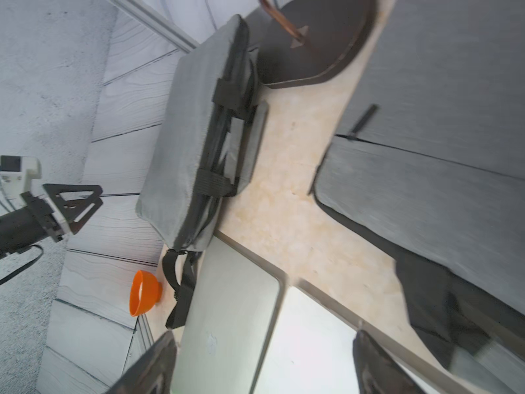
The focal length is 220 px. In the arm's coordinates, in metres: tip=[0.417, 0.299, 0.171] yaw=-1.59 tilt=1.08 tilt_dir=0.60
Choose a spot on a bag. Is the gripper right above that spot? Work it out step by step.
Bag: pixel (197, 171)
Where the gripper would land: (395, 311)
Error right in the picture ≈ -0.220 m
Error up in the picture ≈ 0.174 m
Picture right, in the arm's axes = (cos(yaw), sin(yaw)) = (cos(-1.59), sin(-1.59)) = (-0.019, -1.000)
Picture up, in the arm's axes = (-sin(yaw), cos(yaw)) = (1.000, -0.019)
Move = error right · picture right + error up · picture up = -0.220 · (-0.019, -1.000) + 0.174 · (1.000, -0.019) = (0.178, 0.217) m
New position = tip + move = (0.417, 0.299) + (0.178, 0.217) = (0.595, 0.516) m
Distance to move = √(0.178² + 0.217²) = 0.281 m
Lined up (within 0.02 m)? 0.281 ≥ 0.02, so no
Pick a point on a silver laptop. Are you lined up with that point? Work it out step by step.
Silver laptop: pixel (237, 292)
Where the gripper would land: (395, 311)
Error right in the picture ≈ -0.210 m
Error up in the picture ≈ 0.011 m
Picture right, in the arm's axes = (cos(yaw), sin(yaw)) = (cos(-1.59), sin(-1.59)) = (-0.019, -1.000)
Picture up, in the arm's axes = (-sin(yaw), cos(yaw)) = (1.000, -0.019)
Move = error right · picture right + error up · picture up = -0.210 · (-0.019, -1.000) + 0.011 · (1.000, -0.019) = (0.015, 0.210) m
New position = tip + move = (0.417, 0.299) + (0.015, 0.210) = (0.432, 0.509) m
Distance to move = √(0.015² + 0.210²) = 0.211 m
Lined up (within 0.02 m)? 0.211 ≥ 0.02, so no
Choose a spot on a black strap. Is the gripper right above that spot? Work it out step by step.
Black strap: pixel (184, 290)
Where the gripper would land: (395, 311)
Error right in the picture ≈ -0.370 m
Error up in the picture ≈ 0.010 m
Picture right, in the arm's axes = (cos(yaw), sin(yaw)) = (cos(-1.59), sin(-1.59)) = (-0.019, -1.000)
Picture up, in the arm's axes = (-sin(yaw), cos(yaw)) = (1.000, -0.019)
Move = error right · picture right + error up · picture up = -0.370 · (-0.019, -1.000) + 0.010 · (1.000, -0.019) = (0.017, 0.370) m
New position = tip + move = (0.417, 0.299) + (0.017, 0.370) = (0.434, 0.669) m
Distance to move = √(0.017² + 0.370²) = 0.370 m
Lined up (within 0.02 m)? 0.370 ≥ 0.02, so no
